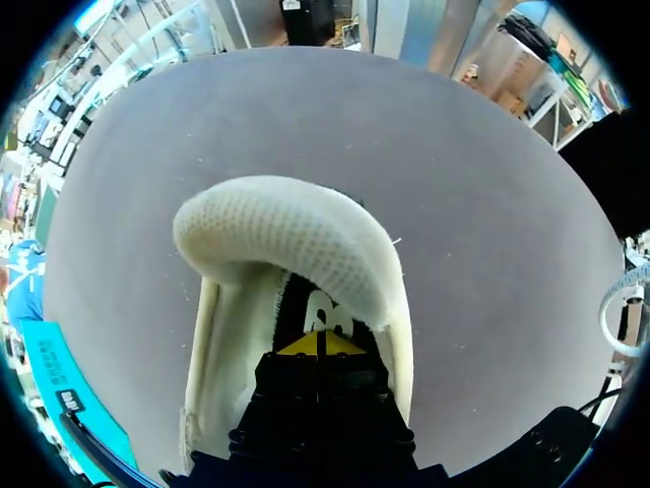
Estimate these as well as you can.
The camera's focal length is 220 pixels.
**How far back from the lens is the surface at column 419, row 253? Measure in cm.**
~14.2 cm

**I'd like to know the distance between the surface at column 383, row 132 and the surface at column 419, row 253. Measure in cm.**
~10.8 cm

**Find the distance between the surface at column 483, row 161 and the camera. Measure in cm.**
~15.2 cm

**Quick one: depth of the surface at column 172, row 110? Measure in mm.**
~197 mm

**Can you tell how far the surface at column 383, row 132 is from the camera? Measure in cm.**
~16.2 cm

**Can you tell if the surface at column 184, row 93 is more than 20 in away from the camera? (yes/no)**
no

